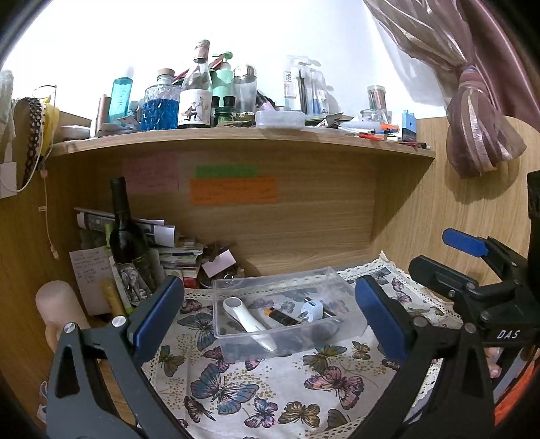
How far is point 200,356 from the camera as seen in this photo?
273 mm

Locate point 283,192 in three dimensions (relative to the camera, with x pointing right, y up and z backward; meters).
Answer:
(0.033, 0.065, -0.515)

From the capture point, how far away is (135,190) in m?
0.420

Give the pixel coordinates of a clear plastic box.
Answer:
[347, 324]

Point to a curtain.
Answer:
(479, 128)

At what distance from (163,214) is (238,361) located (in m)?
0.363

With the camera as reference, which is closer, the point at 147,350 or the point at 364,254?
the point at 147,350

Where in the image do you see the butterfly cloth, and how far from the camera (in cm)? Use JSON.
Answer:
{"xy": [236, 388], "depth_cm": 22.3}

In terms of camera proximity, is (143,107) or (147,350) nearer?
(147,350)

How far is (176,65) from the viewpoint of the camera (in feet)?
1.229

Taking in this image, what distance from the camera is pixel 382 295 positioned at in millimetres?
84

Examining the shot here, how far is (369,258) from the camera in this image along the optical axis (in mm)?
622

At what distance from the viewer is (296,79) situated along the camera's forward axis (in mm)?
406

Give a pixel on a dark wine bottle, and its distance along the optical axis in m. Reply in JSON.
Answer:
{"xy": [126, 236], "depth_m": 0.278}

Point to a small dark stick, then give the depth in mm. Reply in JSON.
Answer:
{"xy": [281, 317], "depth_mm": 370}

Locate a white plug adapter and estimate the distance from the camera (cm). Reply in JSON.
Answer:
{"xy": [312, 309], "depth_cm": 36.2}

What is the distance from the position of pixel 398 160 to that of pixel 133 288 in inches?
26.32

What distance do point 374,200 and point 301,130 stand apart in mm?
431

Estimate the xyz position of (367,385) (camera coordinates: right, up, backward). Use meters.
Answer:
(0.146, -0.250, -0.210)

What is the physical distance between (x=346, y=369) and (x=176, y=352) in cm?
28.4

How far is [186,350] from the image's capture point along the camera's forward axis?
28.4 cm

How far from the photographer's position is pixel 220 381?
232 millimetres

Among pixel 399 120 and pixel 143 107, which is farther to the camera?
pixel 399 120
